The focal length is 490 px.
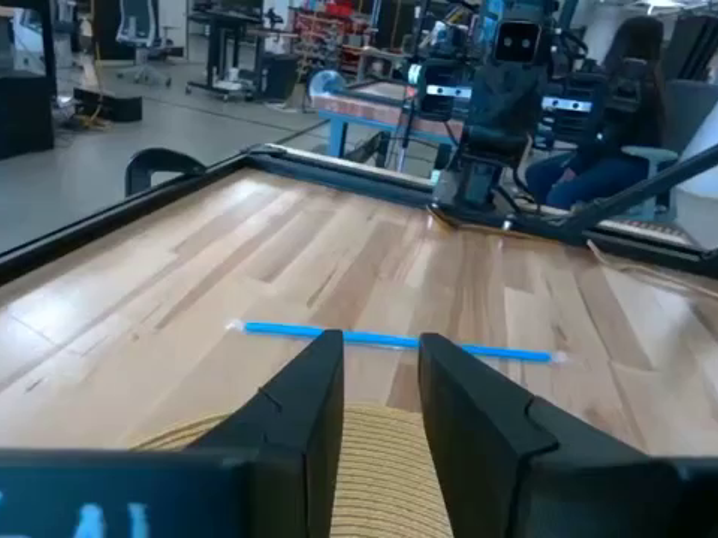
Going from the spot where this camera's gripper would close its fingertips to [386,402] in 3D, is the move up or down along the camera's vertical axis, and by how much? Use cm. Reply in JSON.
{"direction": "down", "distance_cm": 7.7}

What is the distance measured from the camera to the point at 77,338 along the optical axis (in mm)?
353

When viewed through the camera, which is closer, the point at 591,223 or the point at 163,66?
the point at 591,223

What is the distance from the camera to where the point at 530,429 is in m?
0.06

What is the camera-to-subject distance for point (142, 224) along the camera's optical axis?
54.8cm

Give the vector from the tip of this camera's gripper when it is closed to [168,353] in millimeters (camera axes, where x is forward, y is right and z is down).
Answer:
(245, -149, 43)

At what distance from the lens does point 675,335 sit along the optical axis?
531 millimetres

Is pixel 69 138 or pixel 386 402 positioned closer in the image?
pixel 386 402

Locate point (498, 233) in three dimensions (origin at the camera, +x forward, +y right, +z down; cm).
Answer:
(72.8, 20.8, -5.2)

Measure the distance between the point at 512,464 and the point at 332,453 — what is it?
31mm

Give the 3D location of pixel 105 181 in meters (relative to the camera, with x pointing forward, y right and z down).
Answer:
(3.226, -1.719, -0.593)

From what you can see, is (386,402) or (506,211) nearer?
(386,402)

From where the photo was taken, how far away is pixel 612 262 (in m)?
0.71

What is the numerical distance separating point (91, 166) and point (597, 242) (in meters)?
3.58

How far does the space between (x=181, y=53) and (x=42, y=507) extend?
5940 mm

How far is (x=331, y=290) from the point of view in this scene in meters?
0.48

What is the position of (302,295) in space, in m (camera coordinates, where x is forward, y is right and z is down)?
(0.466, -0.054, 0.025)

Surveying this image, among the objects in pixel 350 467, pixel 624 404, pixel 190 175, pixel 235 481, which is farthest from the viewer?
pixel 190 175

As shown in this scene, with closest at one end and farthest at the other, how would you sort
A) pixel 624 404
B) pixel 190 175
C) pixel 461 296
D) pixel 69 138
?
pixel 624 404 < pixel 461 296 < pixel 190 175 < pixel 69 138

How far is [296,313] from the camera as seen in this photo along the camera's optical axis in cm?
43.7

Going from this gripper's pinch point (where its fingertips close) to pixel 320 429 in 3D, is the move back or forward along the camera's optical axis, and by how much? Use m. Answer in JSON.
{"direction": "back", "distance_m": 0.044}

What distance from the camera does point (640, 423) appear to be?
0.38 meters

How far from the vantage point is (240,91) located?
5209 mm

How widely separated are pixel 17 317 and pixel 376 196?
53.7cm

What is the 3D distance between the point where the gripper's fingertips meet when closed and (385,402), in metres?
0.25

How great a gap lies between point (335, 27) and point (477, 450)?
5329 millimetres

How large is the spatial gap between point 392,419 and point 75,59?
18.055 ft
